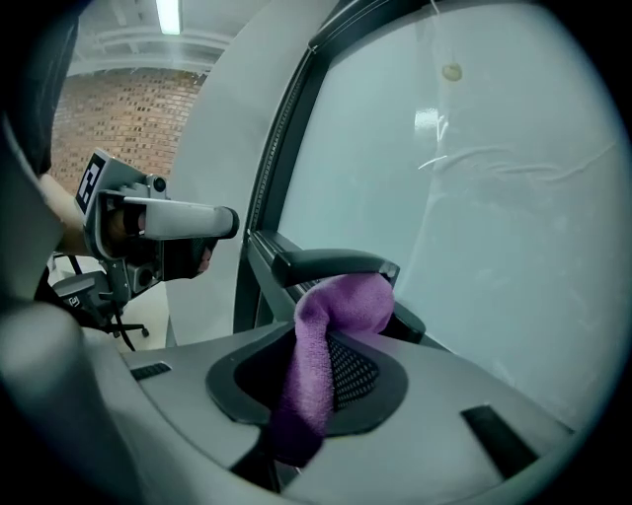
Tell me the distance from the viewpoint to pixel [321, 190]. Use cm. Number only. 30.9
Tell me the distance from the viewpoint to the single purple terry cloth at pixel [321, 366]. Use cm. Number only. 8.4
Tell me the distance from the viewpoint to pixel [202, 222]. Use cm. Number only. 9.7
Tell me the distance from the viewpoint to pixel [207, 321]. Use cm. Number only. 56.7
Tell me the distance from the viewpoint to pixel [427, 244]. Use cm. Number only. 14.4
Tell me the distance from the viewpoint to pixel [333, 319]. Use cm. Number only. 10.1
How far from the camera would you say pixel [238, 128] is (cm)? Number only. 36.9
